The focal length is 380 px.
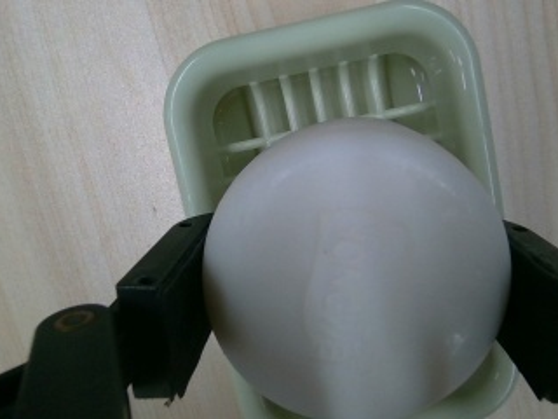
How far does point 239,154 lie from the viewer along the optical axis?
118 mm

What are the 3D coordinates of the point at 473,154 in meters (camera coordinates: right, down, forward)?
(0.051, -0.014, 0.095)

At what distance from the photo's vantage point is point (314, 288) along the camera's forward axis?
0.069 metres

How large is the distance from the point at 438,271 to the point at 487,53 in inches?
3.72

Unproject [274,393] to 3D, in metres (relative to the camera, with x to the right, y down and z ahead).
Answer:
(-0.001, 0.037, 0.076)

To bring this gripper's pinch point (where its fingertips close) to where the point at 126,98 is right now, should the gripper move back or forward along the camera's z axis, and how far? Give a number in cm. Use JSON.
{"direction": "forward", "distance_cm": 2.2}

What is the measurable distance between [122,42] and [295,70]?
2.54 inches

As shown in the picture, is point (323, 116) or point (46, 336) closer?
point (46, 336)

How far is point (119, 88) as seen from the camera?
0.437ft

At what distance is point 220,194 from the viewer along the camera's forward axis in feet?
0.352

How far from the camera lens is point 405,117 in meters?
0.113

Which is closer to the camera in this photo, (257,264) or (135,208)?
(257,264)

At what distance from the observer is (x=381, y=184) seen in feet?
0.216

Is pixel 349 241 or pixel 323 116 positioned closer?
pixel 349 241

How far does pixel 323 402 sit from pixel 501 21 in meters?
0.129

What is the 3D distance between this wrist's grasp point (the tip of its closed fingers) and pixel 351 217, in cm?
4.5

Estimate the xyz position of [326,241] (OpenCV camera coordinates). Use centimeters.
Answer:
(0.9, 0.6, 6.8)

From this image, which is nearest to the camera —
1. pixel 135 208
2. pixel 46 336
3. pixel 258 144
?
pixel 46 336

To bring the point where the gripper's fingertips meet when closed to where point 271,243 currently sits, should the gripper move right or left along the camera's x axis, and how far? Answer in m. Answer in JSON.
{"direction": "left", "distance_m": 0.019}

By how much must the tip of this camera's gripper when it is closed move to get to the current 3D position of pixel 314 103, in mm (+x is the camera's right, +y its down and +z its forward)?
(-7, -38, 0)

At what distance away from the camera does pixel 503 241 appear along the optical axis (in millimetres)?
71

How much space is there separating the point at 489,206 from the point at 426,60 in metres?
0.047

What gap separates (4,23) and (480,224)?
0.516 feet

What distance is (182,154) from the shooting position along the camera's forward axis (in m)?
0.101

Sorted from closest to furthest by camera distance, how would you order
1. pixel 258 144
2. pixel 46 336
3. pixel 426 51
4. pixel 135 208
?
pixel 46 336, pixel 426 51, pixel 258 144, pixel 135 208

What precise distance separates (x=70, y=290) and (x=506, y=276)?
0.472 ft

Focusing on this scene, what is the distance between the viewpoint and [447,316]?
0.069 meters
